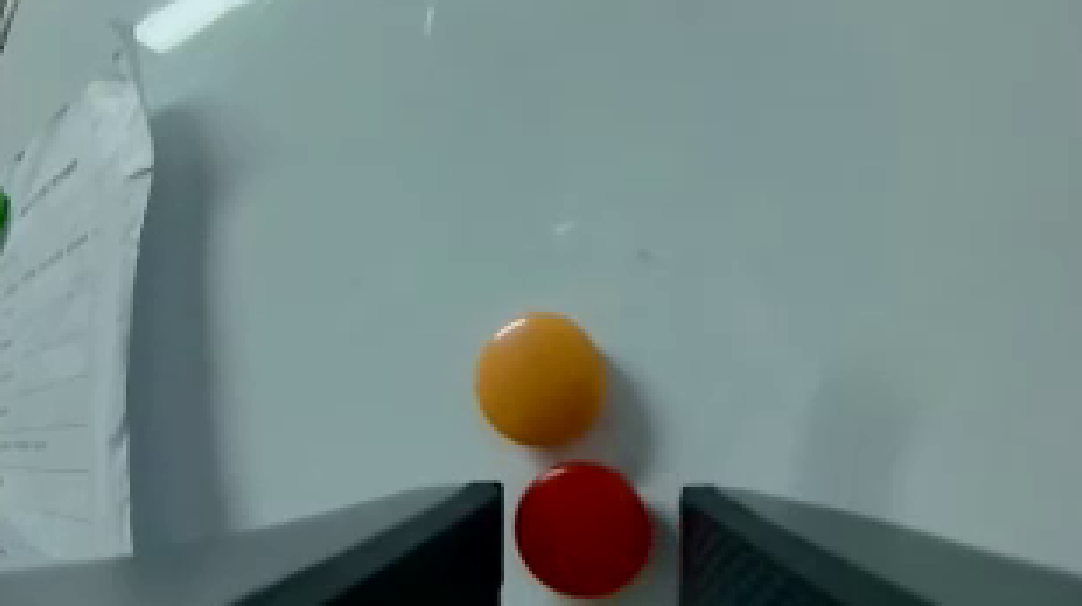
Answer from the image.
orange magnet (x, y): (537, 376)
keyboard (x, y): can't see any keyboard
red magnet pixel: (583, 530)
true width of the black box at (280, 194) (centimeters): not in this picture
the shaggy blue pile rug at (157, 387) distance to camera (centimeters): not in view
